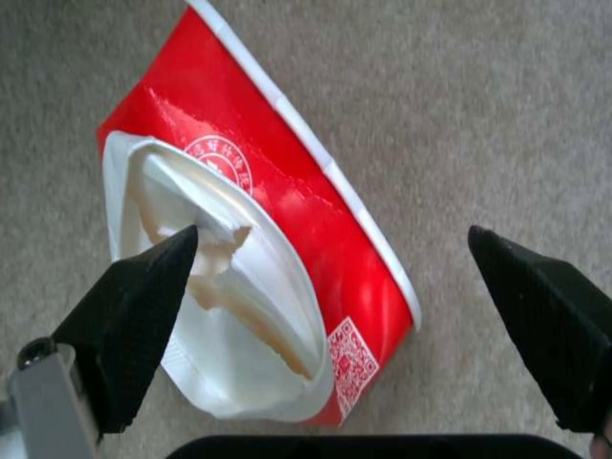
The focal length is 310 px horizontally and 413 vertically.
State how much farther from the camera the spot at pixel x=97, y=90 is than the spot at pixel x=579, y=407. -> From the viewpoint, the spot at pixel x=97, y=90 is farther than the spot at pixel x=579, y=407 by approximately 0.07 m.
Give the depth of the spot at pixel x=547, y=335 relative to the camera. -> In this image, the depth of the spot at pixel x=547, y=335 is roughly 0.08 m.
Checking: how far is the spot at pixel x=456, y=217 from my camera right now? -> Along the camera's viewing axis, the spot at pixel x=456, y=217 is 0.18 m out.
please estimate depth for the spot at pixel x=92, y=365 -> The range from the camera to the spot at pixel x=92, y=365 is 0.07 m.
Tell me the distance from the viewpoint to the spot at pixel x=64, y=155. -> The spot at pixel x=64, y=155 is at a depth of 0.14 m.
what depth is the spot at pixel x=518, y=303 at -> The camera sees the spot at pixel x=518, y=303 at a depth of 0.09 m.
